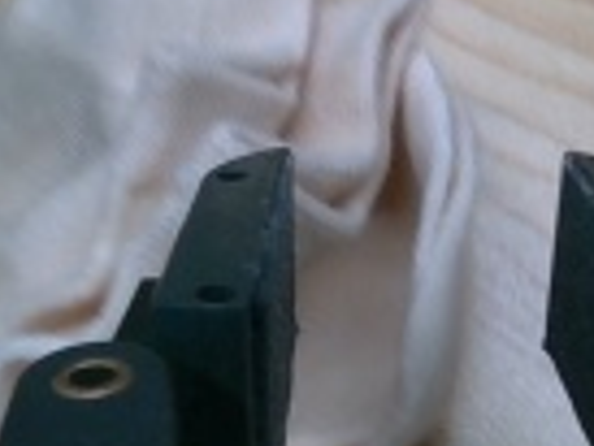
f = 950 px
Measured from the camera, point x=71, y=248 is 122 mm away.
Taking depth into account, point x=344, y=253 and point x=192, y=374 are 73 mm apart.
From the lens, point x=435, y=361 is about 122 mm away.
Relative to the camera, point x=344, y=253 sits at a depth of 137 mm.
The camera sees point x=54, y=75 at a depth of 145 mm.
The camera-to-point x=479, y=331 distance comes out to 135 mm.
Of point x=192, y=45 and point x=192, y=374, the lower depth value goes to point x=192, y=374.
